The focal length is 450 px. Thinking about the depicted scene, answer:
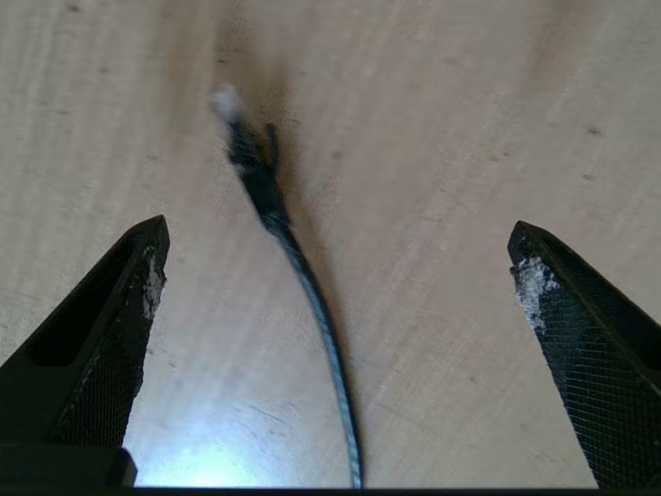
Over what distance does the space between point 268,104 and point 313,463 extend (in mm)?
140

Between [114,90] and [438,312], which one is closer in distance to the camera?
[114,90]

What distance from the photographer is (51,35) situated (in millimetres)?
109

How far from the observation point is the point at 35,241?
130mm

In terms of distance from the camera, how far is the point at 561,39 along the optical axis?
0.126 meters

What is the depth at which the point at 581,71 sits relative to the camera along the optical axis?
0.131 metres

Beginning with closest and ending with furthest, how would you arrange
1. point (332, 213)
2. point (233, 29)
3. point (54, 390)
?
point (54, 390) → point (233, 29) → point (332, 213)

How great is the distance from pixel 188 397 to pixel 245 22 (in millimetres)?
125

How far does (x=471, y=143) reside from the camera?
13.5 centimetres

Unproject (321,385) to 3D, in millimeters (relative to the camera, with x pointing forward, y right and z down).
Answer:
(167, -4, 50)

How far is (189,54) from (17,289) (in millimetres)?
90

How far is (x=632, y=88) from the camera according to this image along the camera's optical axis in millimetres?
135

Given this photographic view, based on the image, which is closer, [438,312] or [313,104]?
[313,104]

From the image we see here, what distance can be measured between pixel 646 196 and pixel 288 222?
11.4cm

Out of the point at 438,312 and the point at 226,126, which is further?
the point at 438,312

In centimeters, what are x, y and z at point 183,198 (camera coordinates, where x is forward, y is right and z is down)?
(13.1, -4.3, -1.5)

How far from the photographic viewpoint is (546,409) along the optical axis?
0.610 feet

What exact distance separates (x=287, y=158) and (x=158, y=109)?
0.037m

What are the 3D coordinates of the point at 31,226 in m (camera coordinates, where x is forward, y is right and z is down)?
(0.128, -0.088, -0.006)

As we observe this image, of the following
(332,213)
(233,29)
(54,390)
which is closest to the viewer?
(54,390)

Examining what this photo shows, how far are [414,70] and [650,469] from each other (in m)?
0.100

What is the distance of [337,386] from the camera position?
0.167 metres

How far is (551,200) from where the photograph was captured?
14.7 cm
